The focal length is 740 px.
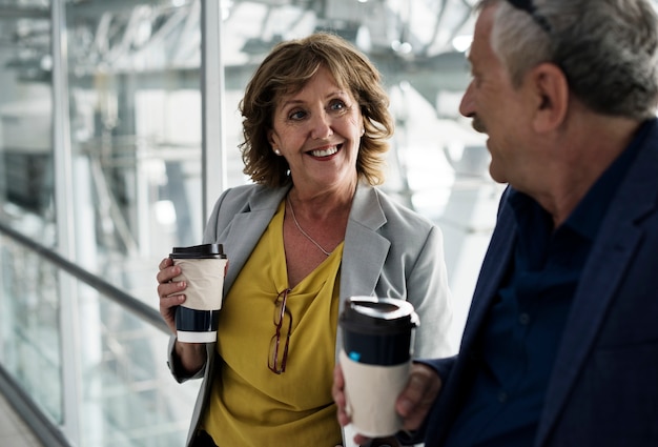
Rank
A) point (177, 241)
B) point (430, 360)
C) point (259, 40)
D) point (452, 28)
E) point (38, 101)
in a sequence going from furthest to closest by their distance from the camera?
point (177, 241) → point (38, 101) → point (259, 40) → point (452, 28) → point (430, 360)

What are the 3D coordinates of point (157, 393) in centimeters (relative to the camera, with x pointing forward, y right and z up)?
(912, -211, -209)

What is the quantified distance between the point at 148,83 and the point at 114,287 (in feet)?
31.2

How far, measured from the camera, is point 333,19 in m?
4.83

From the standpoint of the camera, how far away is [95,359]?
9.13 meters

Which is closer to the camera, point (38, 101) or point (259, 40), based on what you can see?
point (259, 40)

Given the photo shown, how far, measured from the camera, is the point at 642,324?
2.39 feet

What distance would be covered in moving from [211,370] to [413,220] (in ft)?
1.61

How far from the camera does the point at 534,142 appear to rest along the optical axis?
821 millimetres

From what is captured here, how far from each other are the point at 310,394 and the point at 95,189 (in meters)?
10.9

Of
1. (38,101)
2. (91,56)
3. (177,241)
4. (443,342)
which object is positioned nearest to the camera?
(443,342)

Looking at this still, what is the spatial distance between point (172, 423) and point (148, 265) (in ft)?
13.6

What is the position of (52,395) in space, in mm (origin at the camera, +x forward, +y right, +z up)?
(3650, -1361, -847)

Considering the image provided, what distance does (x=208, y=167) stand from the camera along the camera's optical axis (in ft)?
6.66

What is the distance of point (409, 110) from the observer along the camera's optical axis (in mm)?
5070

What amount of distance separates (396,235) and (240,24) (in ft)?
16.8

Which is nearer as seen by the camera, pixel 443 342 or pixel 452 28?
pixel 443 342

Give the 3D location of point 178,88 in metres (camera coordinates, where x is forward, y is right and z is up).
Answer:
(11.20, -2.27, 2.03)

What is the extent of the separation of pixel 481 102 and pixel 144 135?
1050 centimetres

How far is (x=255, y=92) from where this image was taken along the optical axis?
1.49 m

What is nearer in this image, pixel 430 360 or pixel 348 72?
pixel 430 360

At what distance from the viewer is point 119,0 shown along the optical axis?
880 cm

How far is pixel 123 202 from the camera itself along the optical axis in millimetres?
11938
